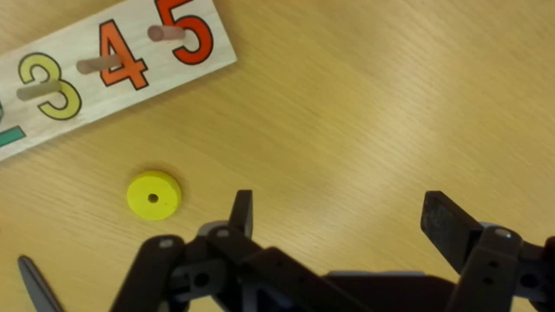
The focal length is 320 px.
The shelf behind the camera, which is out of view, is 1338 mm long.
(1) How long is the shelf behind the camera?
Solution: The shelf behind the camera is 1338 mm long.
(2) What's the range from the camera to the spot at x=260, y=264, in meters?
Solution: The spot at x=260, y=264 sits about 0.090 m away.
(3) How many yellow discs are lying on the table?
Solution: Just one.
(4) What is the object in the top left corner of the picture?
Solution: It is a wooden board with colourful numbers and pegs on it.
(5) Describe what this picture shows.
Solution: A black gripper is over a light wooden table that holds a yellow disc with a hole in it, part of a numbered peg board and the tip of a dark pointed object.
